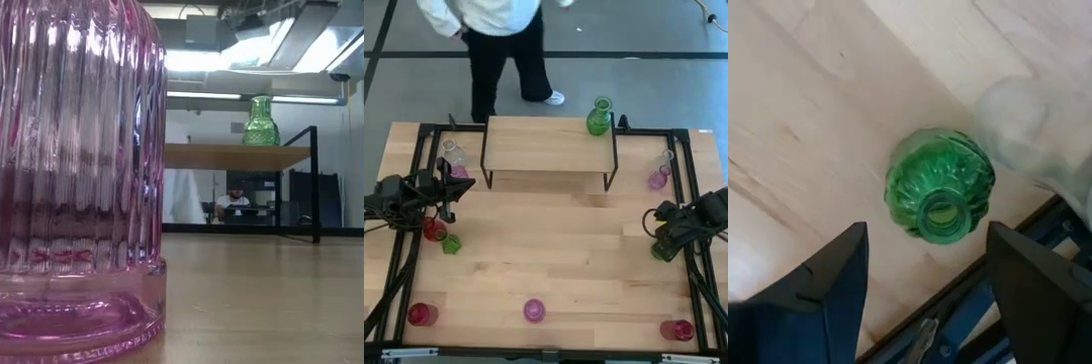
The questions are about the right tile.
how far ahead along the gripper direction is the green vase near <939, 197>
[centimetres]
Around 5.5cm
State the lateral offset of the green vase near <939, 197> with respect to the gripper tips. [centimetres]
0.8cm right
